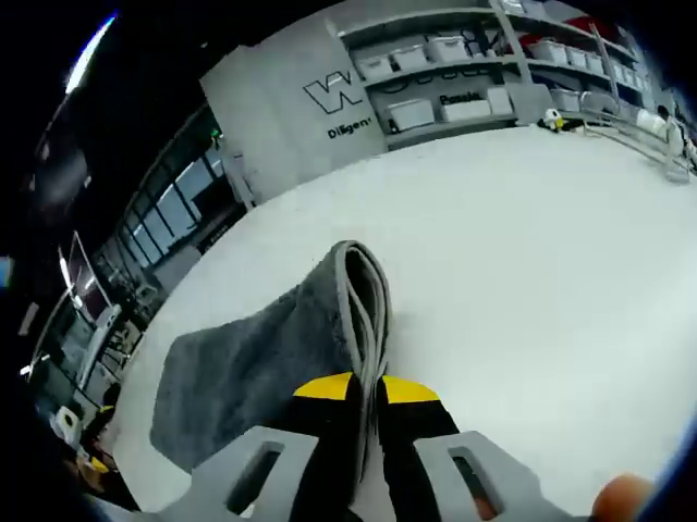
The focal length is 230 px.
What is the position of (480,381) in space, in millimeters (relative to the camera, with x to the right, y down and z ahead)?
(82, 76, 130)

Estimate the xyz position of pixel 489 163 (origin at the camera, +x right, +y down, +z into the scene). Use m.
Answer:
(0.292, -0.243, 0.423)

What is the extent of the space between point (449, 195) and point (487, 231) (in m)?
0.14

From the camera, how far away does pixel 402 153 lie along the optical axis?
2.585ft

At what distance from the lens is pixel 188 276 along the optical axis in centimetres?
66.2

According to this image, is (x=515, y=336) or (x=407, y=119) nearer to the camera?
(x=515, y=336)

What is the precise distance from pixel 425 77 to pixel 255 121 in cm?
192.0

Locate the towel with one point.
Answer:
(257,364)

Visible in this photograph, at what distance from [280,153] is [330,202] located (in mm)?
2203

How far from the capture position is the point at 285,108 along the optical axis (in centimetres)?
201.3

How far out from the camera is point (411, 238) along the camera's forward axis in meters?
0.30

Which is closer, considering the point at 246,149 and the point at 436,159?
the point at 436,159

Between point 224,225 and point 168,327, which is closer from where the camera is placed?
point 168,327

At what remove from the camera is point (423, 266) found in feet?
0.81

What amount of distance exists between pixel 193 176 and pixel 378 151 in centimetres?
323.8

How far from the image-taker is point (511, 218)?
25.0 centimetres

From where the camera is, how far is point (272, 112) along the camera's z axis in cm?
197.7

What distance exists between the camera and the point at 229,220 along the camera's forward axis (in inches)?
88.40
